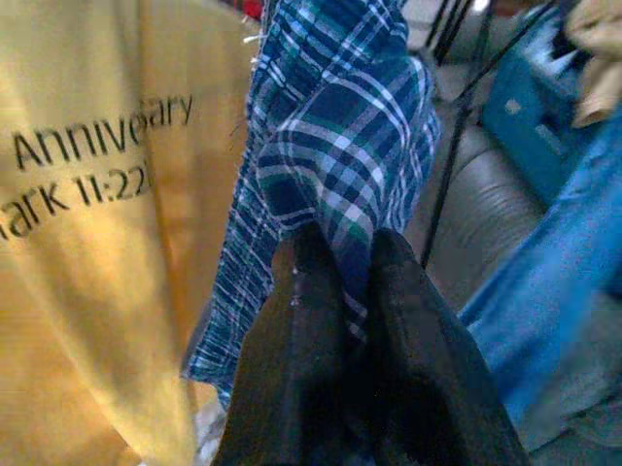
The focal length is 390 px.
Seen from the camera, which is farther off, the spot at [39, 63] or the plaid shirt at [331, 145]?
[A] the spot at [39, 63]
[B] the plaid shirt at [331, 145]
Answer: [A] the spot at [39, 63]
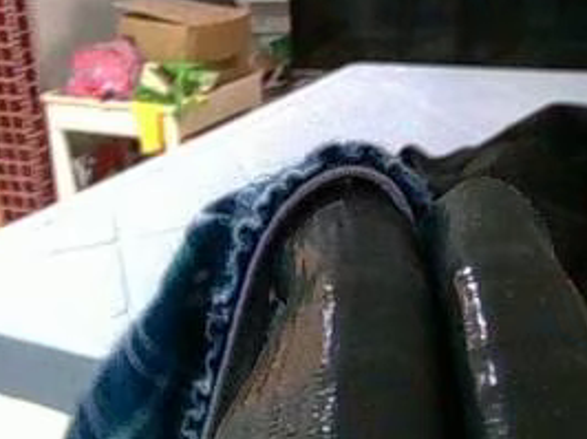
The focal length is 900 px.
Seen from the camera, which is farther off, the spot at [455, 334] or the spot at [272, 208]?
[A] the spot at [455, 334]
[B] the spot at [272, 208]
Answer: [B] the spot at [272, 208]
